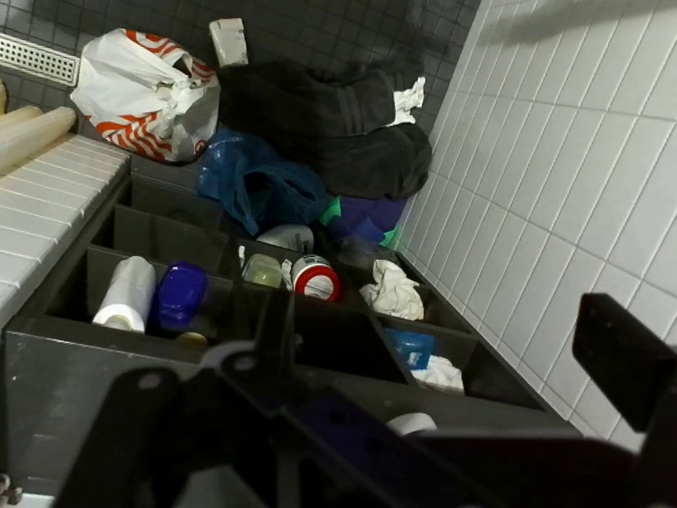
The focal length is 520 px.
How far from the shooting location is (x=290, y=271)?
45.85 inches

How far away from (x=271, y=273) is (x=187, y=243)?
189 mm

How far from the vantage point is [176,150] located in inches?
49.41

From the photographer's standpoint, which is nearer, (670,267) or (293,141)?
(670,267)

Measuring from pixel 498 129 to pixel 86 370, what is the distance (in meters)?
1.050

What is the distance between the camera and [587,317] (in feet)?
0.507

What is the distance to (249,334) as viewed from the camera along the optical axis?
77.1 cm

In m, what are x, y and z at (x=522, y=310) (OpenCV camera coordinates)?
(0.356, 0.109, 1.000)

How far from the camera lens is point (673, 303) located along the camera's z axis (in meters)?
0.710

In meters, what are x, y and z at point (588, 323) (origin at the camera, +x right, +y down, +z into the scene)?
(0.074, 0.021, 0.153)

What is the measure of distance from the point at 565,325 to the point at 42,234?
0.829m

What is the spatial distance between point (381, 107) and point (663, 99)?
0.769 meters

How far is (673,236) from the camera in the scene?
2.416 feet

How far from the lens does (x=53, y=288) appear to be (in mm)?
661

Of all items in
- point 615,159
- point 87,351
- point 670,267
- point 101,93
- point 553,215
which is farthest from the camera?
point 101,93

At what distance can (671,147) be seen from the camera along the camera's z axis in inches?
30.67

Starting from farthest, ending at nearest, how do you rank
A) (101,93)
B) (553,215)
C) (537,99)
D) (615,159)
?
(101,93) → (537,99) → (553,215) → (615,159)

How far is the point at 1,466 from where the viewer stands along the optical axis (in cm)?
58.2

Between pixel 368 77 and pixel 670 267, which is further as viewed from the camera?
pixel 368 77

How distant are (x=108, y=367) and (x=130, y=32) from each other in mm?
980

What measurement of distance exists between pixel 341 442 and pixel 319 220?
4.932ft

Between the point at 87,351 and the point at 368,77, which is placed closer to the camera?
the point at 87,351

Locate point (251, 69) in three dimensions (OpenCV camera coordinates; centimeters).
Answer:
(-23.8, -50.6, 141.6)
